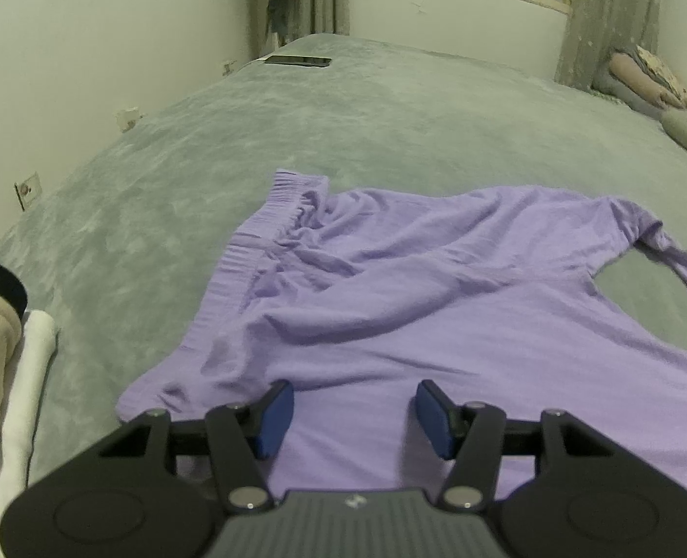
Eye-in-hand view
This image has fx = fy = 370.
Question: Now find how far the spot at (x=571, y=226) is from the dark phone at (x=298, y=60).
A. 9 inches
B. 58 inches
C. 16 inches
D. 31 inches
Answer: D

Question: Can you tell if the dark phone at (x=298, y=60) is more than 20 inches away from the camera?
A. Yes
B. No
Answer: A

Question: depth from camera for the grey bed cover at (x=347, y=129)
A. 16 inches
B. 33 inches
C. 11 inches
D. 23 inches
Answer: A

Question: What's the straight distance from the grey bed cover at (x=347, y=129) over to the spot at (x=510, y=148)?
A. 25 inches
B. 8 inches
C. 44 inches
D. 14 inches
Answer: B

